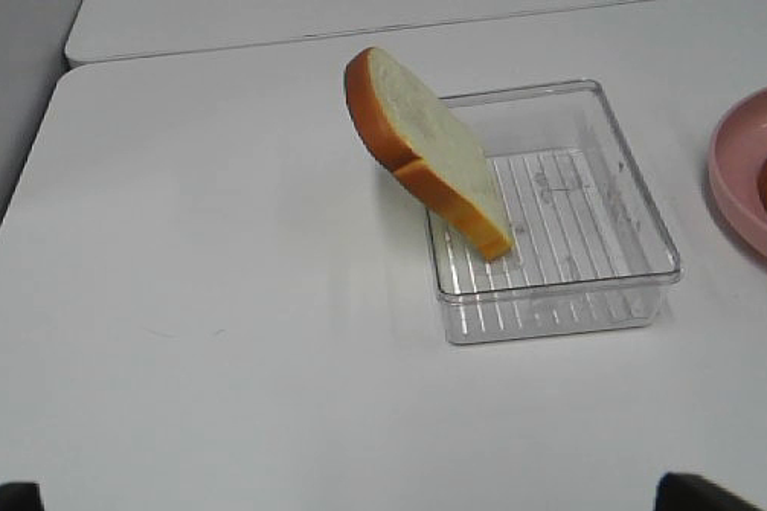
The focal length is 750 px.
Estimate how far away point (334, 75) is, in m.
0.645
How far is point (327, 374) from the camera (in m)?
0.443
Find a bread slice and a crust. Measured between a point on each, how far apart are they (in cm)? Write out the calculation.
Bread slice: at (409, 130), depth ≈ 43.3 cm
Crust: at (372, 125), depth ≈ 41.8 cm
Gap across the image ≈ 2.2 cm
Depth gap = 43.3 - 41.8 = 1.5 cm
Straight-line distance = √(gap across the image² + depth gap²) = √(2.2² + 1.5²) = 2.7 cm
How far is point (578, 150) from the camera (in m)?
0.547
